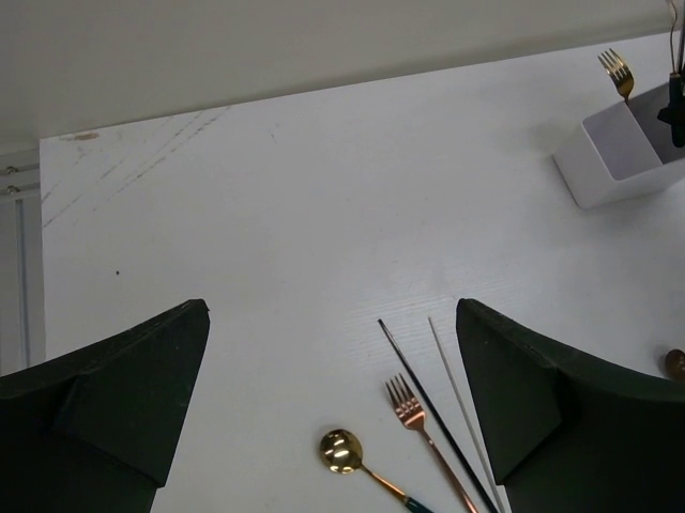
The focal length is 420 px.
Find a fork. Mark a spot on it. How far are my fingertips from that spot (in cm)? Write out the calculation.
Where the fingertips would meet: pixel (329, 308), depth ≈ 14.9 cm
Fork: pixel (614, 64), depth ≈ 47.7 cm
Ahead = object depth - fingertip depth = 47.7 - 14.9 = 32.8 cm
Right of the fingertips ≈ 31.6 cm
Down from the fingertips ≈ -24.4 cm
Total distance = sqrt(ahead^2 + right^2 + down^2) = sqrt(32.8^2 + 31.6^2 + (-24.4)^2) = 51.7 cm
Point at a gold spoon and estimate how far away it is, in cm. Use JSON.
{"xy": [340, 453], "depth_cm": 40.4}
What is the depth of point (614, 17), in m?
0.64
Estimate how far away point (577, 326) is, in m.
0.49
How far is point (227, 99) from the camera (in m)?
0.56
